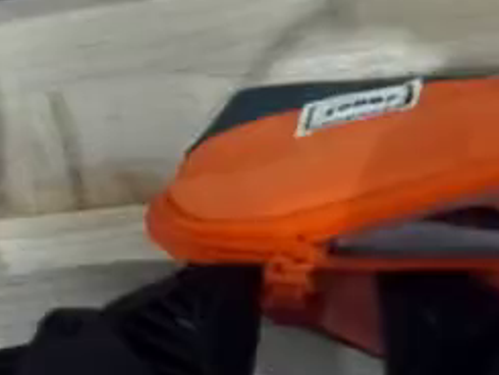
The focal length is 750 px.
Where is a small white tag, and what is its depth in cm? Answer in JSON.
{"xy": [349, 106], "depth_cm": 21.4}
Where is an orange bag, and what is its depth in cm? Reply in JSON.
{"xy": [320, 162], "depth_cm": 19.8}
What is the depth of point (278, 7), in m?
0.259
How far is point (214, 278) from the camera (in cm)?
18.4
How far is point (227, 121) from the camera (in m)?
0.246
